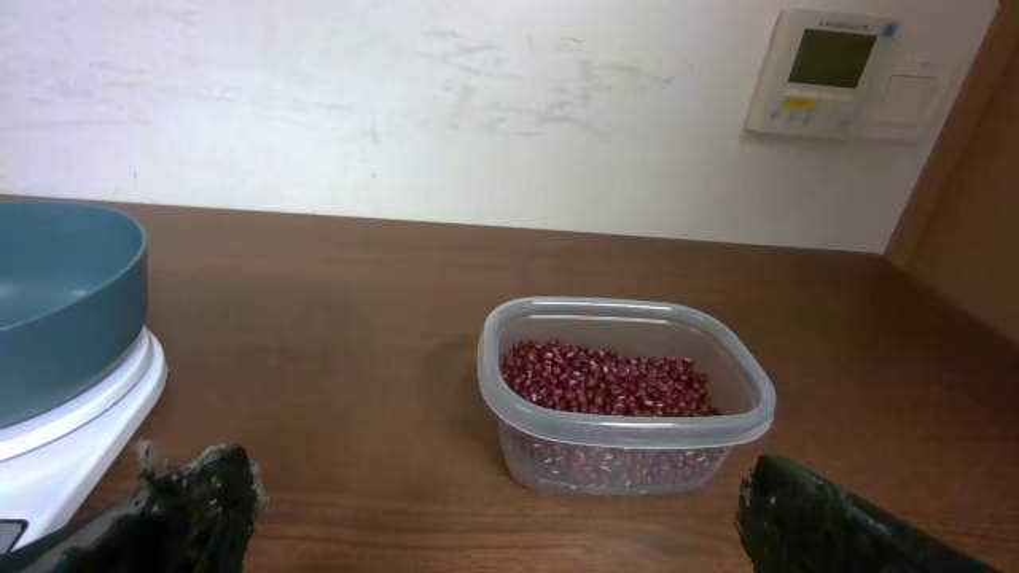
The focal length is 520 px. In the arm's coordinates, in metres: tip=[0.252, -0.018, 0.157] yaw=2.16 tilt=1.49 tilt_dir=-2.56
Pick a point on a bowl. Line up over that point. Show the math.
Bowl: pixel (72, 245)
Going straight down, the gripper lands: below the image
Error right in the image ~ -0.277 m
Error up in the image ~ 0.235 m
Image right, in the arm's axes = (cos(yaw), sin(yaw)) = (cos(2.16), sin(2.16)) = (-0.556, 0.831)
Image up, in the arm's axes = (-sin(yaw), cos(yaw)) = (-0.831, -0.556)
Move = error right * image right + error up * image up = -0.277 * (-0.556, 0.831) + 0.235 * (-0.831, -0.556) = (-0.041, -0.361) m
New position = tip + move = (0.252, -0.018) + (-0.041, -0.361) = (0.211, -0.379) m
Length of the move = sqrt((-0.041)**2 + (-0.361)**2) = 0.363 m
Lined up to begin with (within 0.02 m)? 0.363 >= 0.02, so no
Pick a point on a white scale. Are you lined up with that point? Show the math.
White scale: pixel (61, 448)
Going straight down, the gripper lands: below the image
Error right in the image ~ -0.217 m
Error up in the image ~ 0.121 m
Image right, in the arm's axes = (cos(yaw), sin(yaw)) = (cos(2.16), sin(2.16)) = (-0.556, 0.831)
Image up, in the arm's axes = (-sin(yaw), cos(yaw)) = (-0.831, -0.556)
Move = error right * image right + error up * image up = -0.217 * (-0.556, 0.831) + 0.121 * (-0.831, -0.556) = (0.020, -0.248) m
New position = tip + move = (0.252, -0.018) + (0.020, -0.248) = (0.272, -0.266) m
Length of the move = sqrt(0.020**2 + (-0.248)**2) = 0.249 m
Lined up (within 0.02 m)? 0.249 >= 0.02, so no
